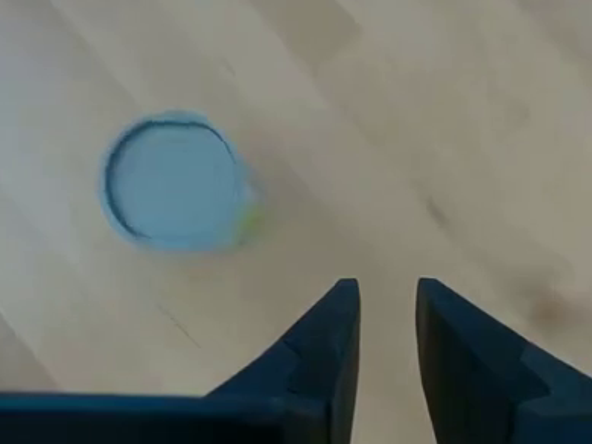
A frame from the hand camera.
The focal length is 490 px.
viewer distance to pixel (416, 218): 0.31 m
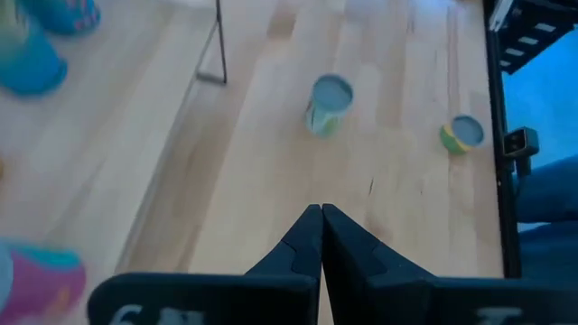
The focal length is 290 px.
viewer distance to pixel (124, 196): 0.28 m
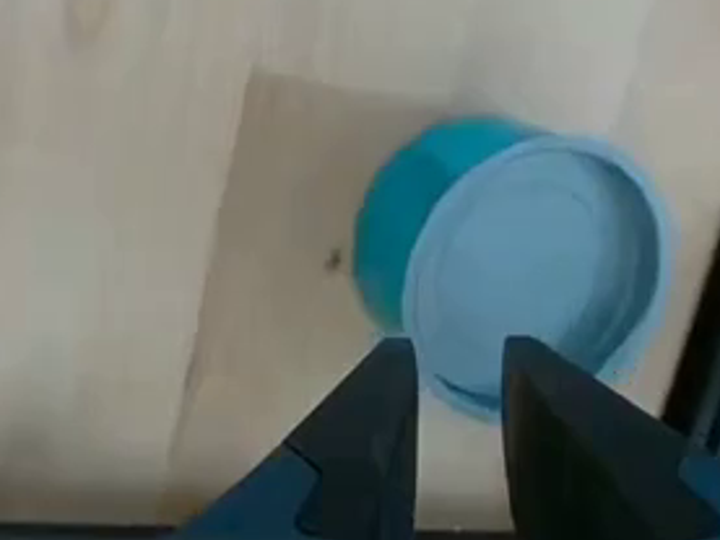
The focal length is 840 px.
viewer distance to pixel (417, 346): 0.17 m
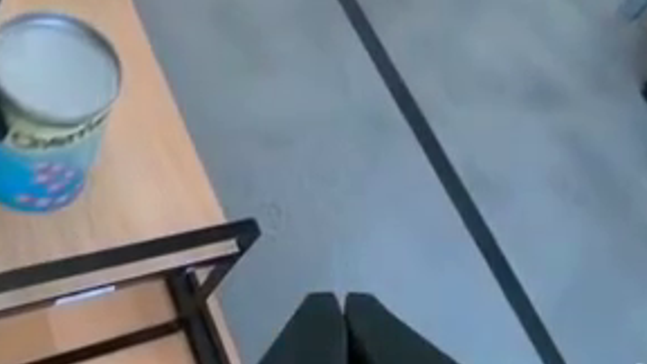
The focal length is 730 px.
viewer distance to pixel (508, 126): 2.37 m
